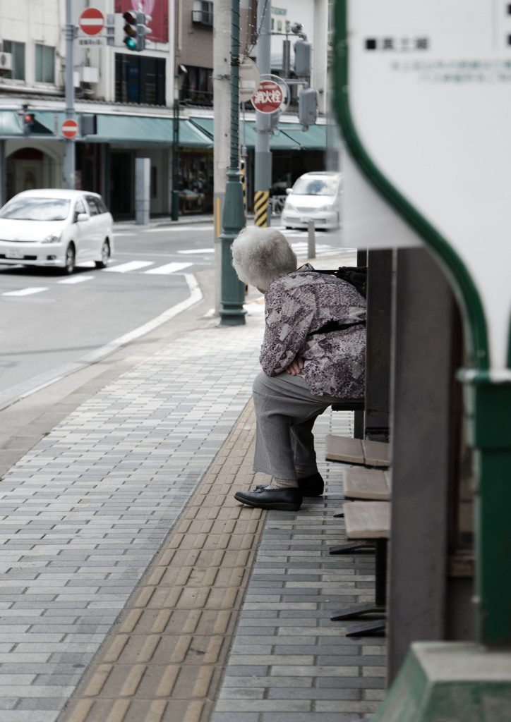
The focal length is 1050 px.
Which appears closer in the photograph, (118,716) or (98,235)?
(118,716)

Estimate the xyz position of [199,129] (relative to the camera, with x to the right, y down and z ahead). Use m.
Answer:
(-2.47, -10.21, 46.41)

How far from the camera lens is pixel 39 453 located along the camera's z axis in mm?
7188

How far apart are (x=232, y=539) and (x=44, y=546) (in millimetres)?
936

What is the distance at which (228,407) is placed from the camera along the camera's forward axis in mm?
8680

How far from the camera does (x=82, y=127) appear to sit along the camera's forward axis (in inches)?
1206

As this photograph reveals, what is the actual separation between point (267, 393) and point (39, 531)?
138 cm

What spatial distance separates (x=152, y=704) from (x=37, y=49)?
38.2 metres

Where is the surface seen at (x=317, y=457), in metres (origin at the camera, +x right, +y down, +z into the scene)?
(0.42, 0.65, 7.10)

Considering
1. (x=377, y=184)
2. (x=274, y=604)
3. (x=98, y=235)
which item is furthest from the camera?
(x=98, y=235)

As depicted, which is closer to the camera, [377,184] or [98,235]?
[377,184]

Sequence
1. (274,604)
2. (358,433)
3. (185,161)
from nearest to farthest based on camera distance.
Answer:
(274,604) → (358,433) → (185,161)

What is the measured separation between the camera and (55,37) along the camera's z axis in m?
39.5

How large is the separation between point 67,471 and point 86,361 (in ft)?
15.7

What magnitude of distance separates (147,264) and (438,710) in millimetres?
22185

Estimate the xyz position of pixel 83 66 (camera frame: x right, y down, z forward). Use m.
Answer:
(-6.65, -11.40, 40.75)

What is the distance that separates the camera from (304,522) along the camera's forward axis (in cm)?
562

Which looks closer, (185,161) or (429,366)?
(429,366)

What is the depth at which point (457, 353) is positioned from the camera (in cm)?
276

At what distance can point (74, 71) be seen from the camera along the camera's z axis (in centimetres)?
3969

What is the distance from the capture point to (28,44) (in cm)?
3819

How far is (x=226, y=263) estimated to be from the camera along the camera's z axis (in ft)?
43.9

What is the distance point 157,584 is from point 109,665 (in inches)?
33.6
